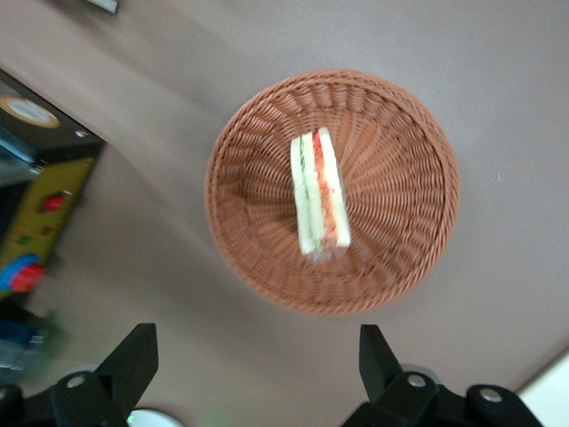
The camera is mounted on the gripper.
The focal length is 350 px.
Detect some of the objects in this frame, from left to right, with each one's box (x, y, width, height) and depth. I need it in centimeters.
- black and yellow machine: [0, 70, 104, 230], 36.9 cm
- brown wicker basket: [205, 69, 255, 246], 42.2 cm
- wrapped sandwich: [291, 127, 60, 134], 34.2 cm

